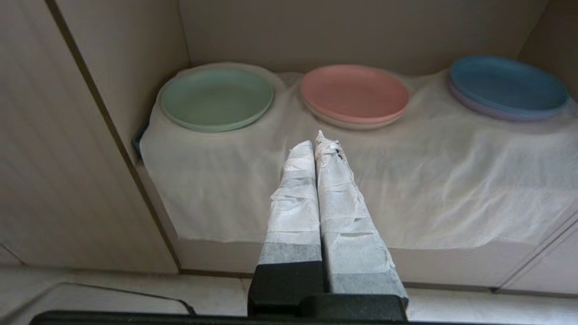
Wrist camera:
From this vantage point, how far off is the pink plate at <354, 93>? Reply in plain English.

The estimated depth of the pink plate at <354, 93> from the camera is 54.1cm.

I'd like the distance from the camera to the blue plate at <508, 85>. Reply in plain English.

The distance between the lens and the blue plate at <508, 85> is 54.4cm.

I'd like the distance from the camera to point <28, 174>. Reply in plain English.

In camera coordinates, point <28, 174> has a depth of 48.7cm.

